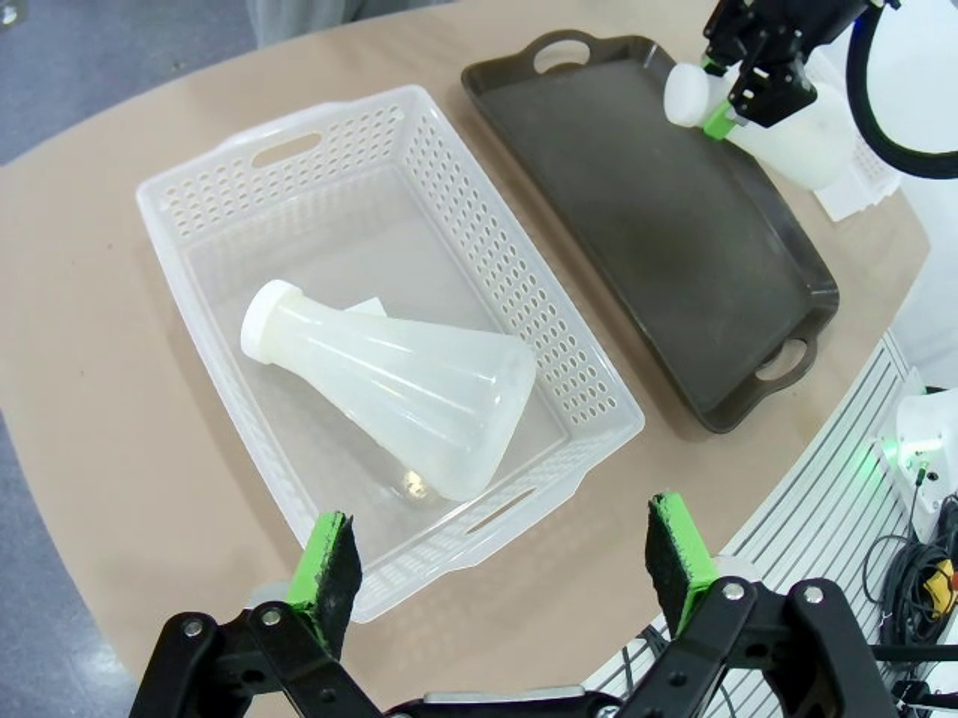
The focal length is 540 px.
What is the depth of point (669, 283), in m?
0.462
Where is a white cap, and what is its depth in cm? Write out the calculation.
Pixel: (277, 290)
Opposite edges: (250, 356), (283, 282)
Span in the image = √((283 - 250)² + (356 - 282)²) = 81 px
Real span ≈ 4.9 cm
Distance = focal length · real span / span in the image = 540 · 4.9 / 81 = 32.7 cm
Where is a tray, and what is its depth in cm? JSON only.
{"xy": [693, 238], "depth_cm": 48.7}
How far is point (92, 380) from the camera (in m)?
0.306
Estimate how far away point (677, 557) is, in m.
0.107
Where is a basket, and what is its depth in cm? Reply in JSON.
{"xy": [386, 213], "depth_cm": 40.1}
